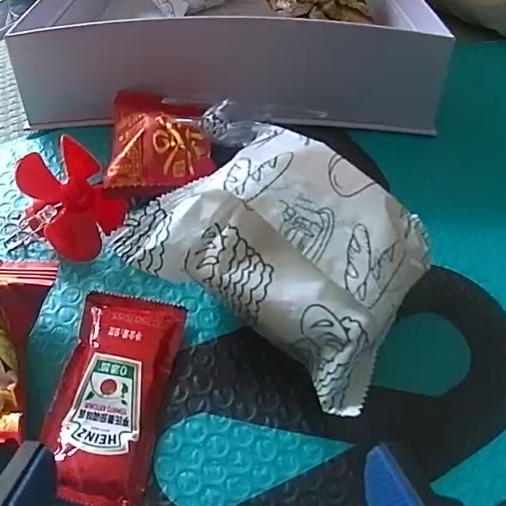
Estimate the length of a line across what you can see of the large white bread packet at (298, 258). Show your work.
True size ≈ 8.1 cm
Endpoints: (193, 181), (391, 326)
Size in the image = sqrt((391 - 193)^2 + (326 - 181)^2) = 245 px
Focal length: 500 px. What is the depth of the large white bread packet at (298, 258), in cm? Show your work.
Depth = focal length * true size / size in the image = 500 * 8.1 / 245 = 16.5 cm
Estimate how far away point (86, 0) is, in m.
0.310
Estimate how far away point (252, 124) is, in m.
0.195
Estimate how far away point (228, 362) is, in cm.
17.4
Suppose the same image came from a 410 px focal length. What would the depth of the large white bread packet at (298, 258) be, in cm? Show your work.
Depth = focal length * true size / size in the image = 410 * 8.1 / 245 = 13.6 cm
